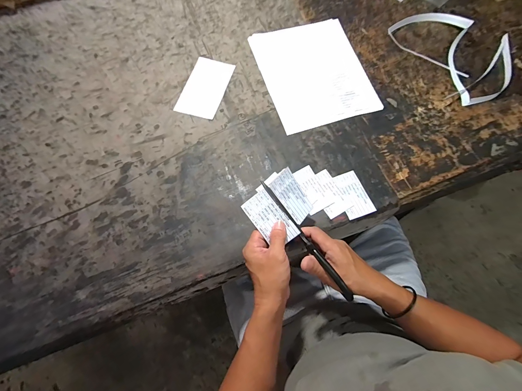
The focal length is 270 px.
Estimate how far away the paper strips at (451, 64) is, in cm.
61.1
